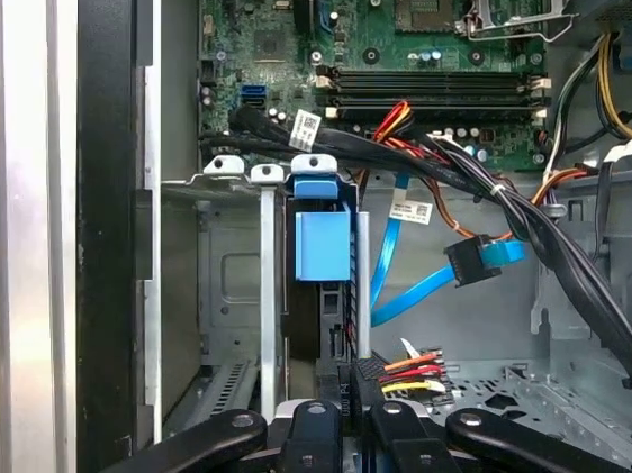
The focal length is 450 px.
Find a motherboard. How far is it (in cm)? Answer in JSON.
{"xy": [339, 26], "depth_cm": 31.6}
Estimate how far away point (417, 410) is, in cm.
11.9
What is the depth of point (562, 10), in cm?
29.5
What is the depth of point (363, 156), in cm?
24.5
